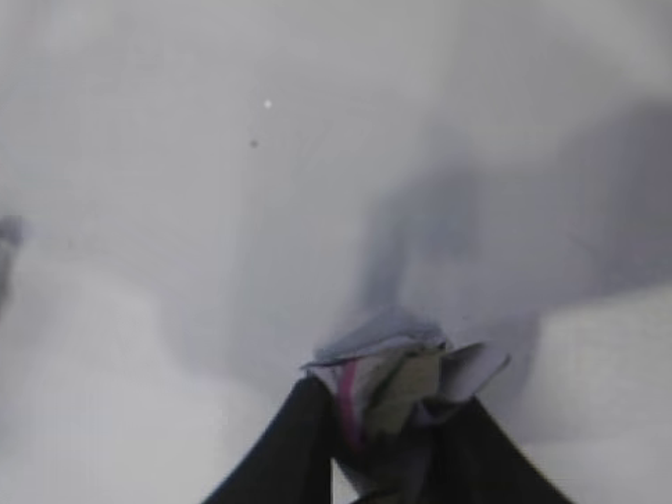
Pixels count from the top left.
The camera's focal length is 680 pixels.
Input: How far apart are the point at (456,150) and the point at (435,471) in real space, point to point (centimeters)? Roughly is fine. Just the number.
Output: 5
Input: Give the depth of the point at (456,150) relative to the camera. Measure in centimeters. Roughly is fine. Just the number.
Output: 11
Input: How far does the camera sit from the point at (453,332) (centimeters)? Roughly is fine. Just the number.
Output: 12
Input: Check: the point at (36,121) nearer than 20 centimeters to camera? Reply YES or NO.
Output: YES
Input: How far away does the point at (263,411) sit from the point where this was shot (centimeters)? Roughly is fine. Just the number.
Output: 13
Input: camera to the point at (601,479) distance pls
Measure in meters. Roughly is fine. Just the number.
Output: 0.12
